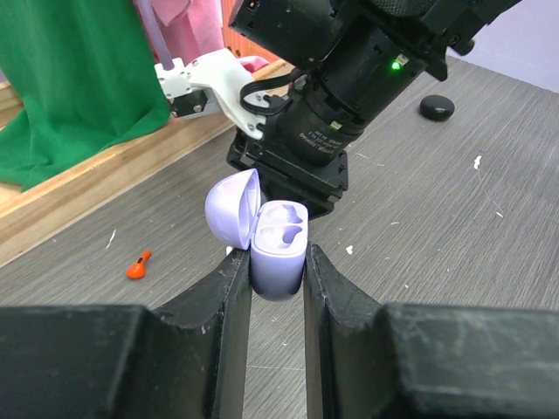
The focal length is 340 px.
**Need to know the nearer one: the charging case at (279, 243) or the black disc at (437, 106).
Options: the charging case | the black disc**
the charging case

**Let me know the depth of the orange scrap at (138, 264).
Options: 31.1 centimetres | 14.6 centimetres | 66.3 centimetres | 141.4 centimetres**
31.1 centimetres

**At what distance from the camera does the point at (185, 106) appear?
Options: 40.0 centimetres | 102.8 centimetres | 64.1 centimetres | 25.0 centimetres**
25.0 centimetres

**how much farther is the point at (23, 42) compared to the point at (403, 376)
Options: 6.8 centimetres | 18.4 centimetres | 11.2 centimetres | 30.1 centimetres**
30.1 centimetres

**Can you tell how far the point at (60, 99) is from the camera?
Options: 21.6 centimetres | 36.9 centimetres**
36.9 centimetres

